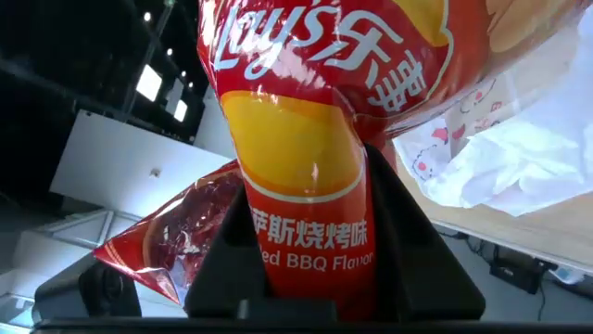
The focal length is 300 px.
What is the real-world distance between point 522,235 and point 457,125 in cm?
18.1

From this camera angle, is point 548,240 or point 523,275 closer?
point 548,240

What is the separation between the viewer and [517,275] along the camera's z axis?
1196 mm

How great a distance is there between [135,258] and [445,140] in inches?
16.06

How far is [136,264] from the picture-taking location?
110 mm

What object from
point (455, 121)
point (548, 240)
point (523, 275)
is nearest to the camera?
point (548, 240)

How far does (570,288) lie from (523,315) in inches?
8.33

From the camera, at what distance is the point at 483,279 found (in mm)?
1352

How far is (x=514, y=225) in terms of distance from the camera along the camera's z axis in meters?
0.30

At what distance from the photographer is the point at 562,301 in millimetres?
1027

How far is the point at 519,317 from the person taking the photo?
115.8 cm

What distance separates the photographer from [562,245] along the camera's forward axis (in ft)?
0.84

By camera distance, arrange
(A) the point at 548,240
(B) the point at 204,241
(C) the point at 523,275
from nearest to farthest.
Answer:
1. (B) the point at 204,241
2. (A) the point at 548,240
3. (C) the point at 523,275

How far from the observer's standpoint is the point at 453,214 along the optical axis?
400mm

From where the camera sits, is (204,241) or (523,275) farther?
(523,275)

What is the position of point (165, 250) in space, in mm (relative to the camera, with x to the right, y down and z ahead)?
(-48, 31, 111)

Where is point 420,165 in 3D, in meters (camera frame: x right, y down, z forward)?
(0.167, -0.002, 0.403)

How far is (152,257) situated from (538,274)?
4.778ft

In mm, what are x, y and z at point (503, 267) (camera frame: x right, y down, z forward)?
(876, 425, 1259)

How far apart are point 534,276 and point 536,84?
115.4 centimetres

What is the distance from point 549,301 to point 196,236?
1414mm

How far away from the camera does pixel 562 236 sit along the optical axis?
25.8cm
